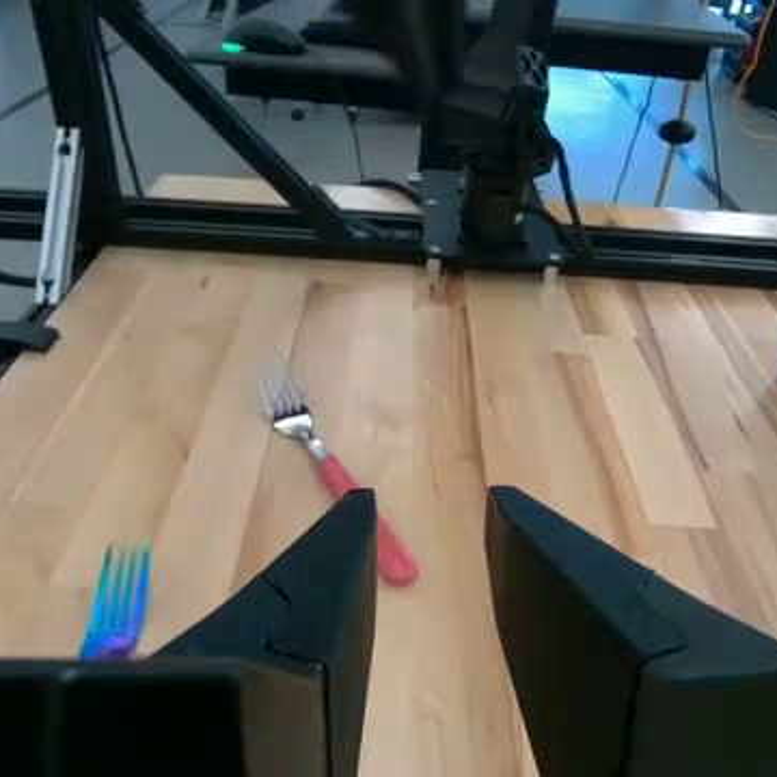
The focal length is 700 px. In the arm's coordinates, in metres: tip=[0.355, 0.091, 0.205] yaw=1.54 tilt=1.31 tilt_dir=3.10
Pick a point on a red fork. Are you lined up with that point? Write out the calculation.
Red fork: pixel (331, 467)
Spot straight below the gripper: below the image
Gap right in the image ≈ -0.026 m
Gap up in the image ≈ 0.239 m
Image right, in the arm's axes = (cos(yaw), sin(yaw)) = (cos(1.54), sin(1.54)) = (0.031, 1.000)
Image up, in the arm's axes = (-sin(yaw), cos(yaw)) = (-1.000, 0.031)
Move = gap right × image right + gap up × image up = -0.026 × (0.031, 1.000) + 0.239 × (-1.000, 0.031) = (-0.240, -0.019) m
Goal = tip + move = (0.355, 0.091) + (-0.240, -0.019) = (0.115, 0.072) m
Length of the move = √((-0.240)² + (-0.019)²) = 0.241 m
Lined up (within 0.02 m)? 0.241 ≥ 0.02, so no
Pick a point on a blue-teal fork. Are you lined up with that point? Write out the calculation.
Blue-teal fork: pixel (119, 594)
Spot straight below the gripper: below the image
Gap right in the image ≈ -0.127 m
Gap up in the image ≈ 0.145 m
Image right, in the arm's axes = (cos(yaw), sin(yaw)) = (cos(1.54), sin(1.54)) = (0.031, 1.000)
Image up, in the arm's axes = (-sin(yaw), cos(yaw)) = (-1.000, 0.031)
Move = gap right × image right + gap up × image up = -0.127 × (0.031, 1.000) + 0.145 × (-1.000, 0.031) = (-0.149, -0.123) m
Goal = tip + move = (0.355, 0.091) + (-0.149, -0.123) = (0.206, -0.032) m
Length of the move = √((-0.149)² + (-0.123)²) = 0.193 m
Lined up (within 0.02 m)? 0.193 ≥ 0.02, so no
